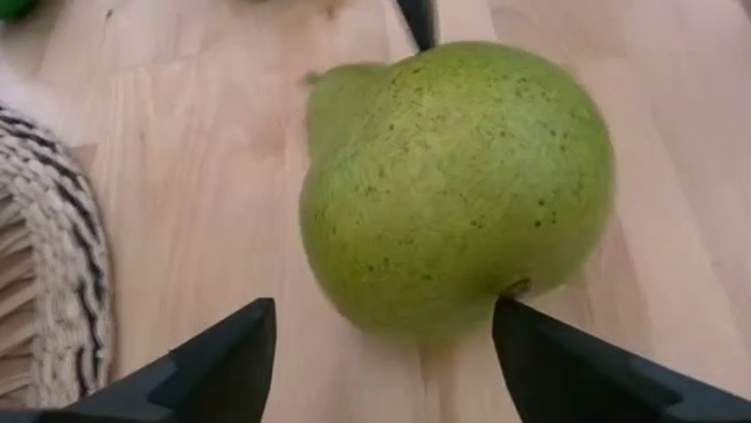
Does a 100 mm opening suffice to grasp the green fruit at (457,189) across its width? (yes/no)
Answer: Yes.
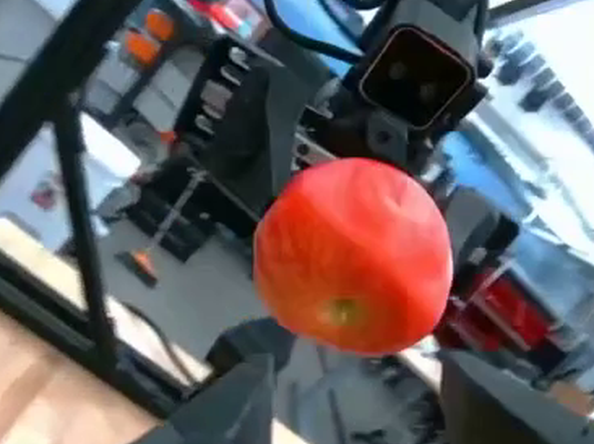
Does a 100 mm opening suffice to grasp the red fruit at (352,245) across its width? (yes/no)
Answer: Yes.
